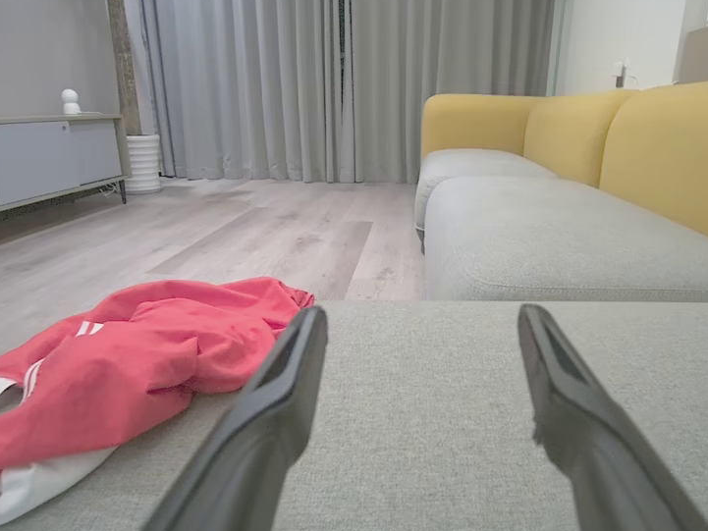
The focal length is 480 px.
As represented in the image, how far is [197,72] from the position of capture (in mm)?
3799

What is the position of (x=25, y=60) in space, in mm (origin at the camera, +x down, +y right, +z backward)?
(-1054, -1678, -2676)

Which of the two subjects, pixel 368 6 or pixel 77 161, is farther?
pixel 368 6

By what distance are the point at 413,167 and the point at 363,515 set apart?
146.36 inches

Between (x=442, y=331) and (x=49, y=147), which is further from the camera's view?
(x=49, y=147)

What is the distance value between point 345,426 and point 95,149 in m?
2.816

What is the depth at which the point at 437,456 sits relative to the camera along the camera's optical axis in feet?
0.898

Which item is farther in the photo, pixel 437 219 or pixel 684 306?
pixel 437 219

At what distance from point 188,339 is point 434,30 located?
146.11 inches

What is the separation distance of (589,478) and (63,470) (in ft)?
0.940

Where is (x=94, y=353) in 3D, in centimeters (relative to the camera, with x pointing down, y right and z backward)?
(5.0, -14.5, -28.9)

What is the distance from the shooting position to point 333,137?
3834 millimetres

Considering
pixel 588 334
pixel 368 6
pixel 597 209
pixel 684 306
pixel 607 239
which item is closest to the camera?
pixel 588 334

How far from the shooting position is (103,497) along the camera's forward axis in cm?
26.8

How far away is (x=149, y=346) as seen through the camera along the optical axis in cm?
30.7

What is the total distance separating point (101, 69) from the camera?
10.702 ft

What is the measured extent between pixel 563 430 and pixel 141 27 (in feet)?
14.123

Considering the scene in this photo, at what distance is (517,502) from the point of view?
0.786 feet

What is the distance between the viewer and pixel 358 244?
2120 mm

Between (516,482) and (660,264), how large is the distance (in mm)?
612

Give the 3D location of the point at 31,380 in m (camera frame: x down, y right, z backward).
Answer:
(0.071, -0.197, -0.316)

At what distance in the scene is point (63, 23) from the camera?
2.934m

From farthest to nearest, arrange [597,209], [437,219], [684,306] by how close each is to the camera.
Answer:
[437,219]
[597,209]
[684,306]
